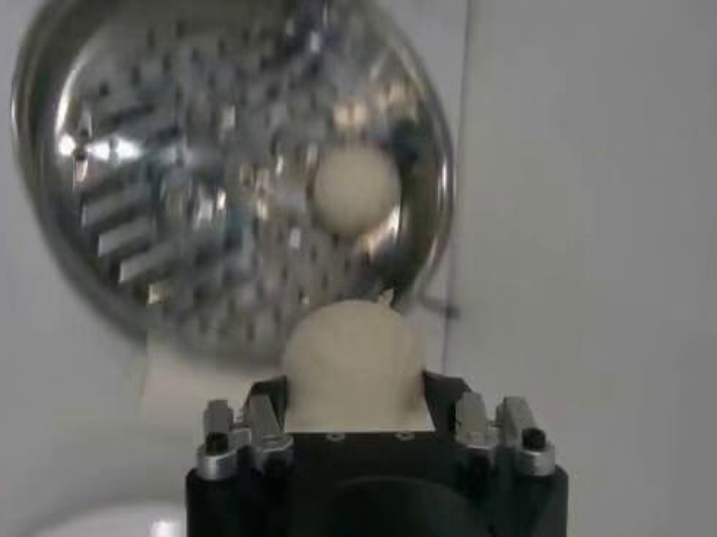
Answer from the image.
Operator: Say which is more distant from the camera: the point at <488, 199> or the point at <294, 390>.
Robot: the point at <488, 199>
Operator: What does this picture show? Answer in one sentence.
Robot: A black gripper with a pale rounded object between its jaws is above a white surface, near a shiny round metal container with holes that has another pale round object in it.
Operator: Let me check the distance from the point at <628, 361> to the point at <113, 205>. I need it in centimetres.
Robot: 44.7 centimeters
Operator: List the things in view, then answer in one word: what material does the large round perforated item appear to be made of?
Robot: Metal
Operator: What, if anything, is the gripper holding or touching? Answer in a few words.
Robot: A pale, rounded object
